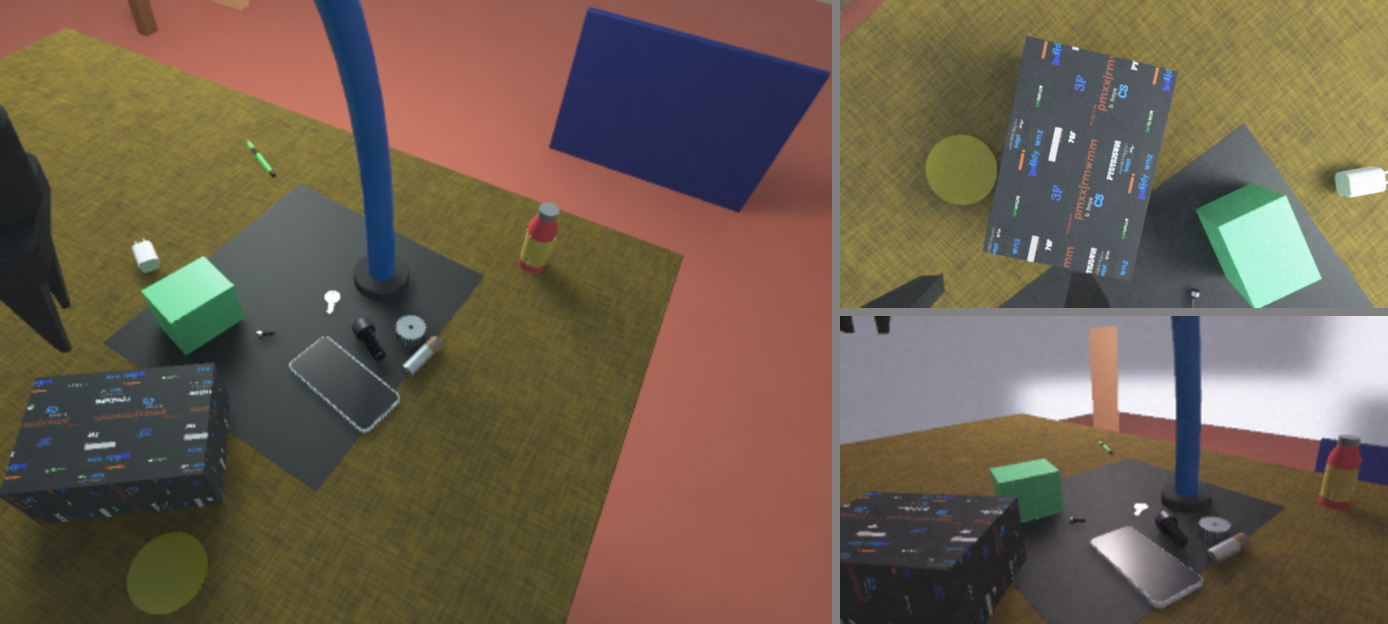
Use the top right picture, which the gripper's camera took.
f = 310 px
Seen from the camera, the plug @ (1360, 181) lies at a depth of 37.7 cm.
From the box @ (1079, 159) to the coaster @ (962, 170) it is 17.7 cm.
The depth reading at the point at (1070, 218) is 29.6 cm.
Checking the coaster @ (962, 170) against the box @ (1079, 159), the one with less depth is the box.
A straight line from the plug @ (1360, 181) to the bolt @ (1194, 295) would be 24.6 cm long.
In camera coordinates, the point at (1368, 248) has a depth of 40.9 cm.
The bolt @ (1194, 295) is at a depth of 39.2 cm.
